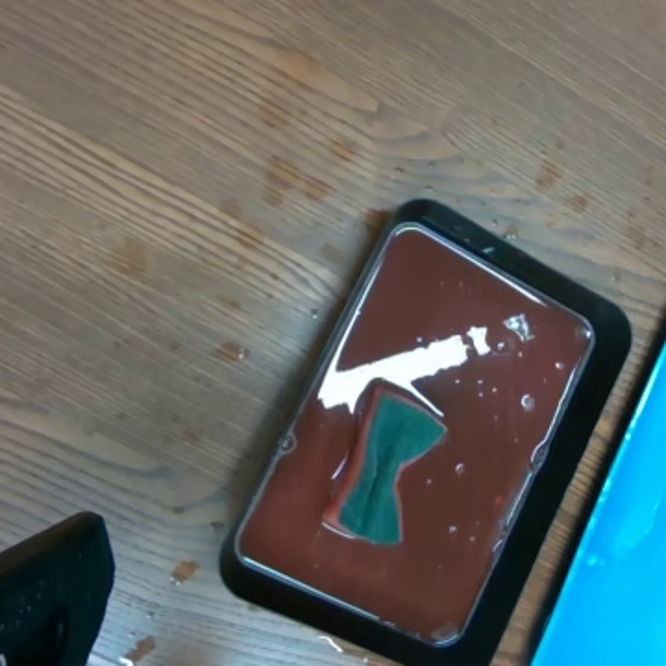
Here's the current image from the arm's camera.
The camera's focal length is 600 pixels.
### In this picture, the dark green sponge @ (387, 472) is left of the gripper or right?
left

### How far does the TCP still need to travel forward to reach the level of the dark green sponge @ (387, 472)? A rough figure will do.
0.25 m

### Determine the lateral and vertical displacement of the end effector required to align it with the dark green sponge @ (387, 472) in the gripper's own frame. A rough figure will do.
0.01 m left; 0.19 m down

